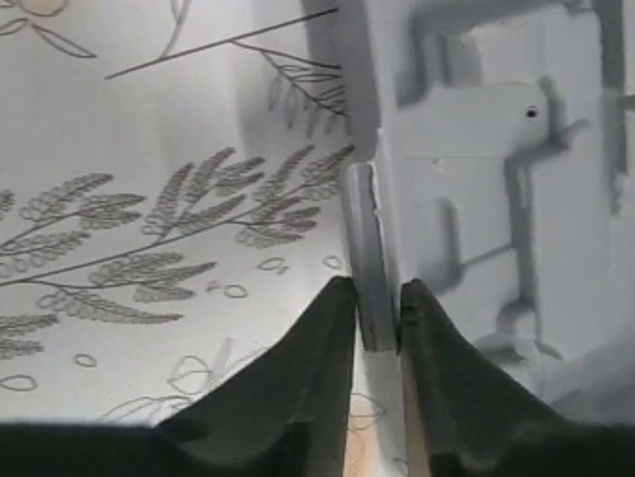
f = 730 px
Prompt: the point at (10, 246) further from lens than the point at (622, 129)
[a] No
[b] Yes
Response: [a]

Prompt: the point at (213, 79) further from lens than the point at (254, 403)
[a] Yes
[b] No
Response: [a]

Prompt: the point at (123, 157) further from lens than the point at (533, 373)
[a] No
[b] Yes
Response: [a]

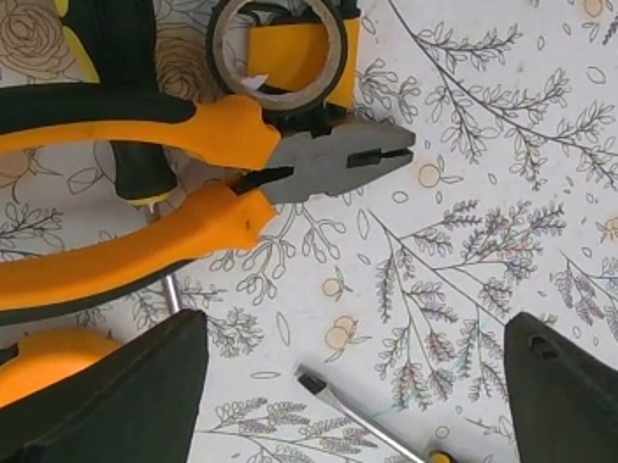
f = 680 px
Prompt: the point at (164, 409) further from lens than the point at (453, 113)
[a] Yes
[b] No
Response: [b]

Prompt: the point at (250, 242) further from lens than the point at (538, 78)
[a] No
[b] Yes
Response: [a]

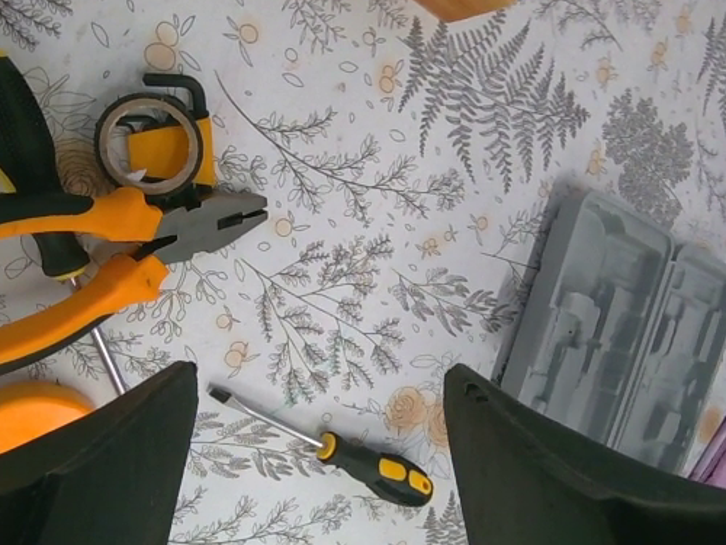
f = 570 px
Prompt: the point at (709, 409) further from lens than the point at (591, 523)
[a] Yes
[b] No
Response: [a]

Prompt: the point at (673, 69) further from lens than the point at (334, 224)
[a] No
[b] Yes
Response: [b]

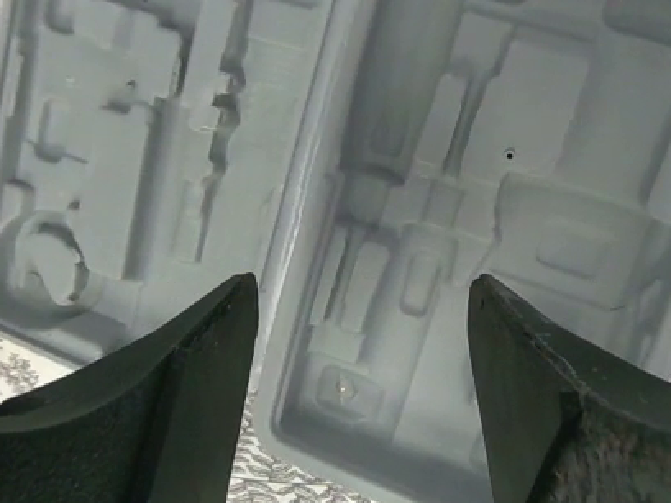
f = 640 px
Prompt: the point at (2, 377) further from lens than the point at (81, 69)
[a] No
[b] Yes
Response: [b]

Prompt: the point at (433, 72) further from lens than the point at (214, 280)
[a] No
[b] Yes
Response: [a]

